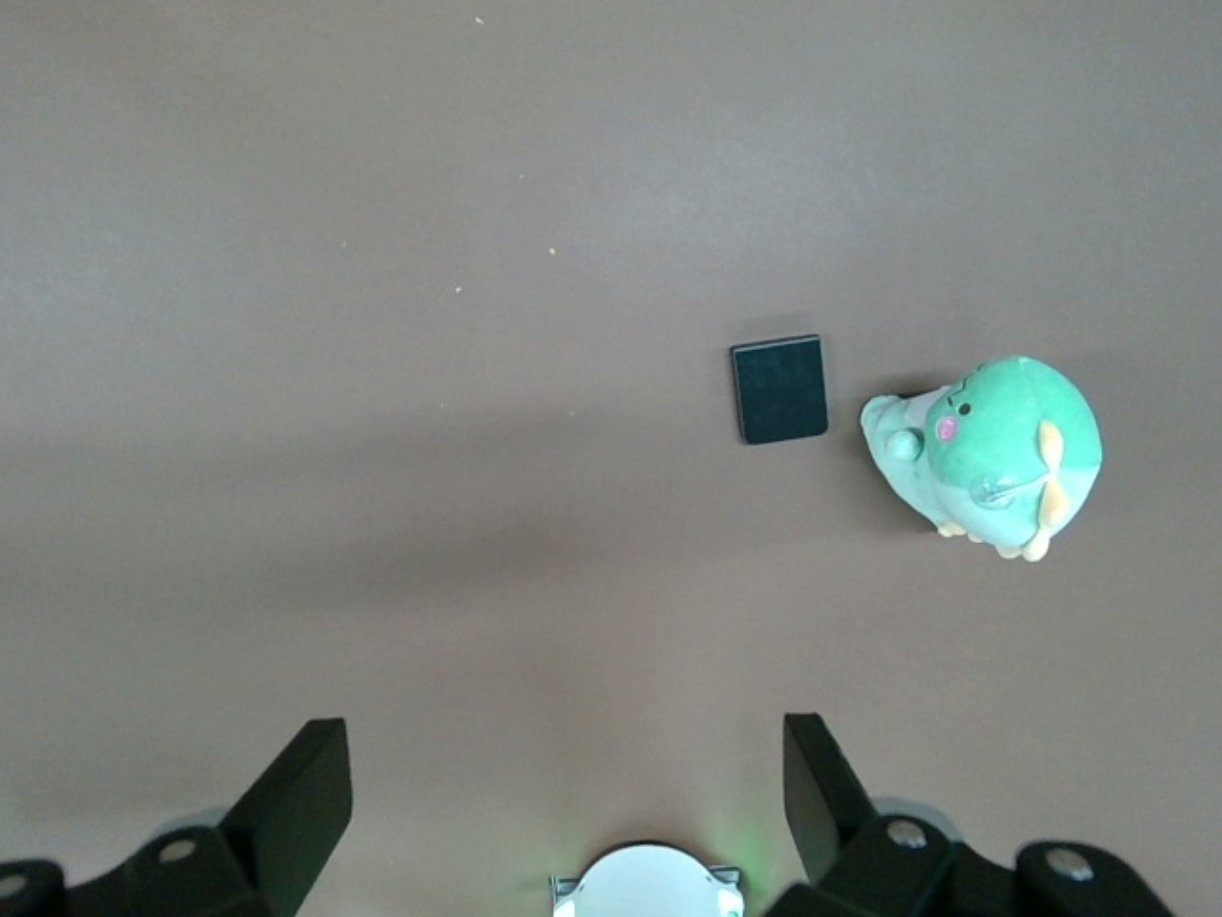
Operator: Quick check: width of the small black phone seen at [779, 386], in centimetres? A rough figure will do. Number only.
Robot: 8
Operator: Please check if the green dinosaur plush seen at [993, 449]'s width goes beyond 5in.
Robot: Yes.
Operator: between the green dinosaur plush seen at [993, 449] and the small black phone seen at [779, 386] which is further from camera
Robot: small black phone
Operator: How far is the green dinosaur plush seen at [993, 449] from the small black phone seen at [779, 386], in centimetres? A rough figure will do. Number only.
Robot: 19
